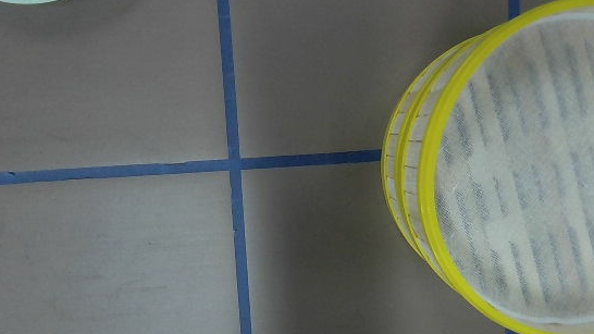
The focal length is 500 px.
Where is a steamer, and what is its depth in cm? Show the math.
Location: (528, 162)
Edges: (505, 23), (505, 326)
Size in the image = 326 - 23 = 303 px
Real size ≈ 19.9 cm
Depth = focal length * real size / size in the image = 500 * 19.9 / 303 = 32.8 cm
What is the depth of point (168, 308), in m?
0.452
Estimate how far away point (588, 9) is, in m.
0.318
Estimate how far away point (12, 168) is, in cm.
43.1
